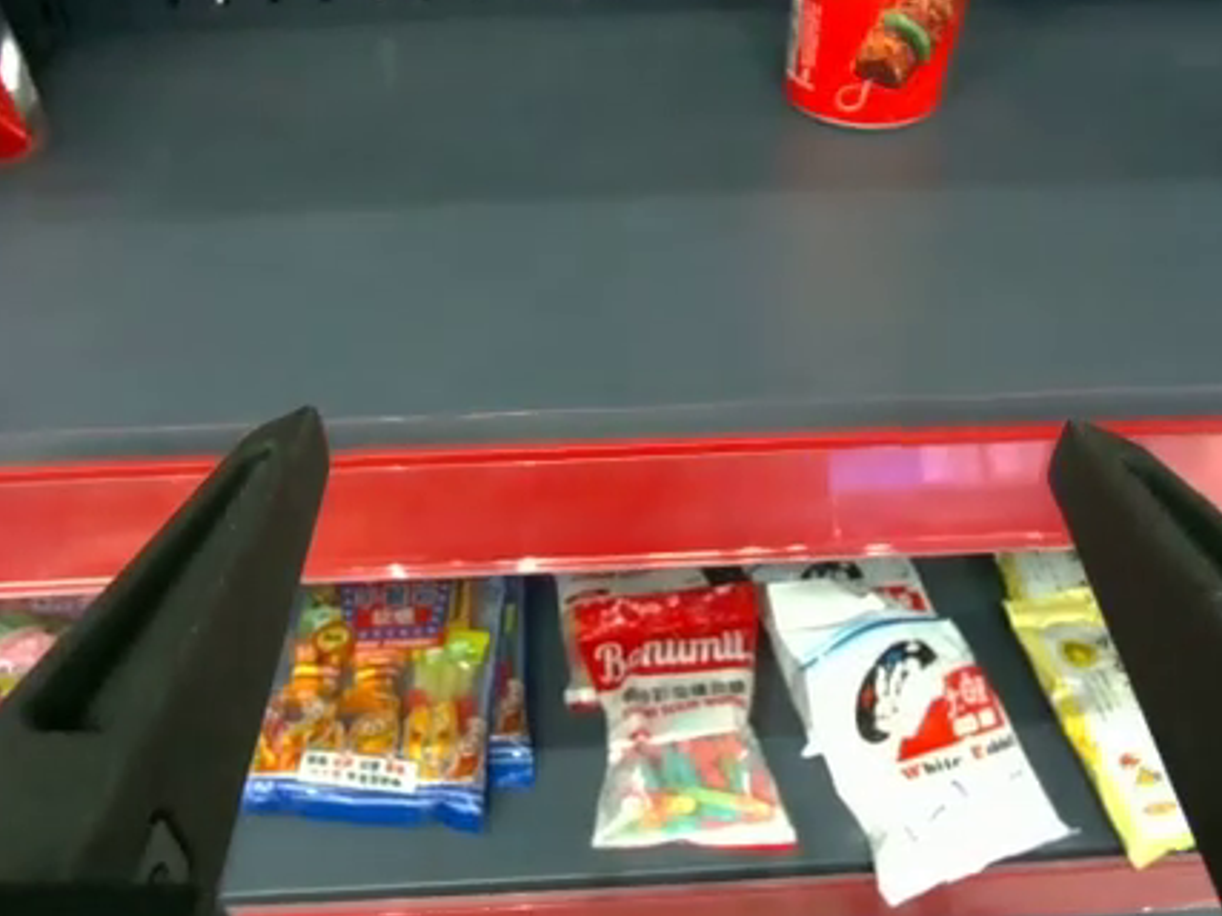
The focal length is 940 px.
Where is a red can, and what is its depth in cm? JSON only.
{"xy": [877, 4], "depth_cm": 34.3}
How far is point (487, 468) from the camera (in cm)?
25.9
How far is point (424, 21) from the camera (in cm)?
45.1
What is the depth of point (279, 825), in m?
0.568
